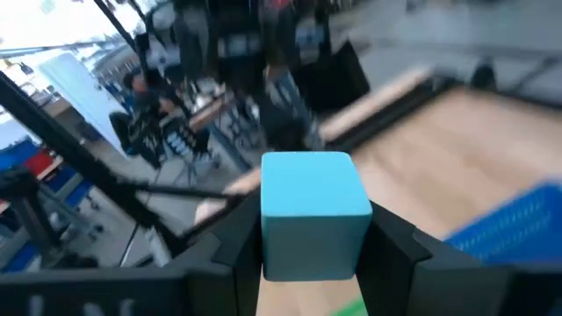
Operator: Let me know the depth of point (513, 16).
Robot: 2.41m from the camera.
Operator: So which is further, point (365, 132) or point (79, 217)?
Robot: It's point (79, 217).
Operator: What's farther from the viewpoint: point (309, 103) or point (523, 67)?
Robot: Point (309, 103), by depth.
Operator: distance from camera to point (19, 147)?
Robot: Its depth is about 3.13m.
Operator: What's the spatial distance between point (523, 67) and point (192, 68)?
Robot: About 2.35m, straight-line.
Operator: depth from camera for point (192, 68)
Robot: Roughly 0.25m.
